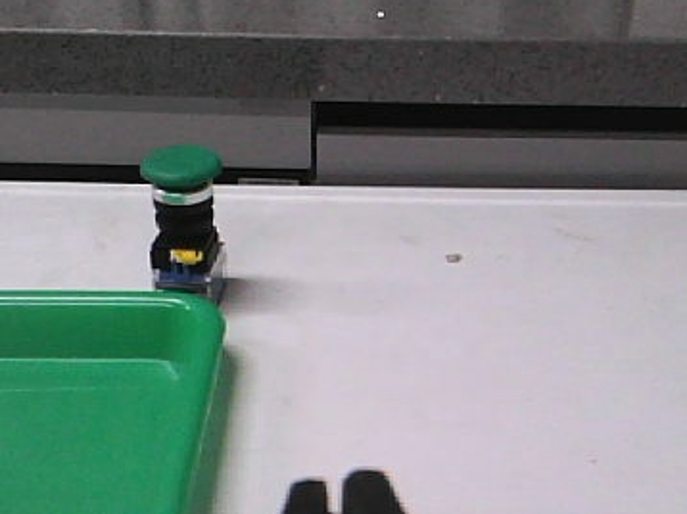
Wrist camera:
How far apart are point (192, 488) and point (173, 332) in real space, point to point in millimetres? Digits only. 107
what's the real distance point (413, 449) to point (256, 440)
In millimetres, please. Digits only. 64
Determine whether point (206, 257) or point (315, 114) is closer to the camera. point (206, 257)
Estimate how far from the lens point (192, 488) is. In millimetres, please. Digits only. 334
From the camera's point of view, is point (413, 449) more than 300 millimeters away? yes
